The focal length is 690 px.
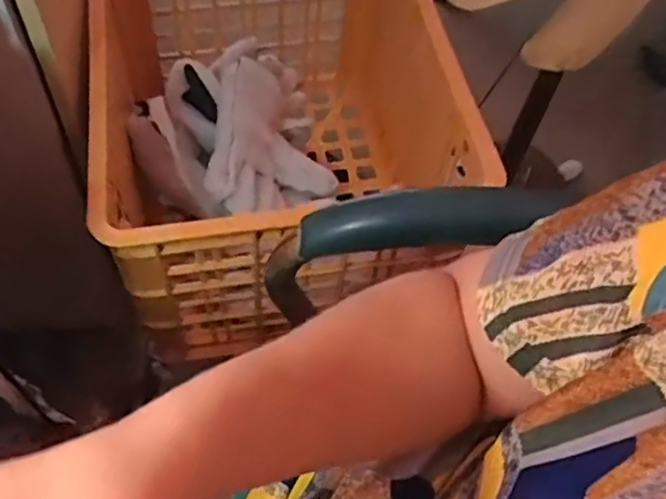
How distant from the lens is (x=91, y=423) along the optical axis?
3.386 ft

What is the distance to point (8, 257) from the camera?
0.972 metres

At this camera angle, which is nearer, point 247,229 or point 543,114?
point 247,229

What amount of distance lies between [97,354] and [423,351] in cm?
88.9

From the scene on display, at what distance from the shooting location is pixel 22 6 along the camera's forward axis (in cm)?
54.5

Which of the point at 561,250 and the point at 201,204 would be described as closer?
the point at 561,250

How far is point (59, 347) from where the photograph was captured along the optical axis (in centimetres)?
106.3

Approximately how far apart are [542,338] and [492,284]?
0.037 m

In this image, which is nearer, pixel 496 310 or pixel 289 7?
pixel 496 310

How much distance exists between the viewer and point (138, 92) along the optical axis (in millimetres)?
900

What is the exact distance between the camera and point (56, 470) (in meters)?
0.191

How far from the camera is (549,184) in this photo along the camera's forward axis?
135.9cm

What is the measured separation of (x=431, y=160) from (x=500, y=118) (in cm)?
38.3

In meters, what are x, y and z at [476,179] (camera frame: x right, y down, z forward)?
(0.140, -0.069, 0.694)

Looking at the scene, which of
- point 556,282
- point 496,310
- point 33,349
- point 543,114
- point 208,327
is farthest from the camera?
point 543,114

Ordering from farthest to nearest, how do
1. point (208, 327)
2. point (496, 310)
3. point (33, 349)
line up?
point (33, 349)
point (208, 327)
point (496, 310)

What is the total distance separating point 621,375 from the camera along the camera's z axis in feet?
0.843

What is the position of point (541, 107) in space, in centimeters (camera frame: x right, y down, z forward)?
(33.1, -22.8, 113.7)

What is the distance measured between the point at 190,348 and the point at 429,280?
0.510 metres

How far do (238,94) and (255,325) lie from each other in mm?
293

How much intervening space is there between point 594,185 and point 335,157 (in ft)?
2.081

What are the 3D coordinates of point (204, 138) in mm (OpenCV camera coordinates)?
(-165, -143, 873)

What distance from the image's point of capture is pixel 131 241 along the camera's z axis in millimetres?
587
